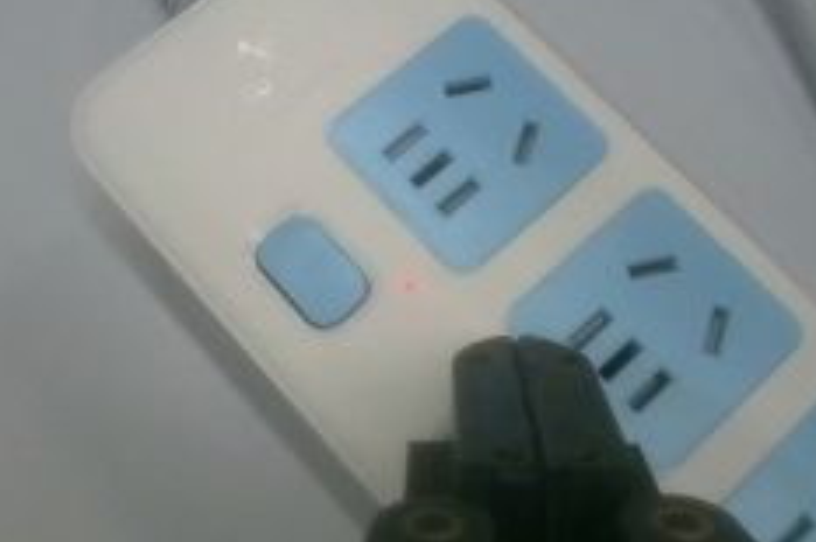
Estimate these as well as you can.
[INFO] breadth of the blue switch: 0.011 m
[INFO] longest extent of the blue switch: 0.018 m
[INFO] 3D distance between the power strip at (548,312) and the blue switch at (309,274): 0.037 m
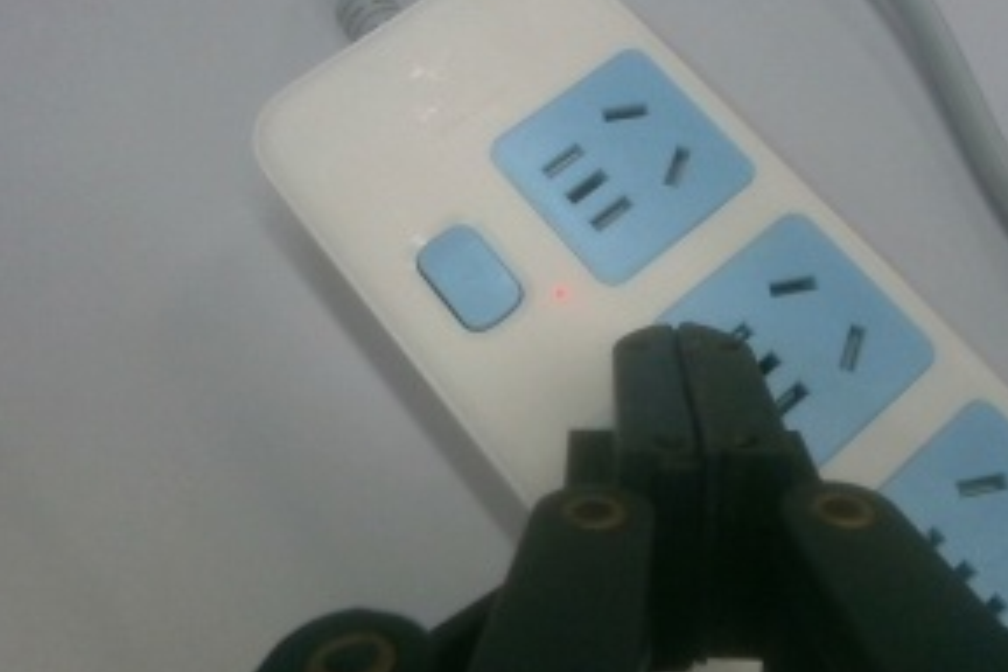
[INFO] breadth of the switch: 0.011 m
[INFO] longest extent of the switch: 0.018 m
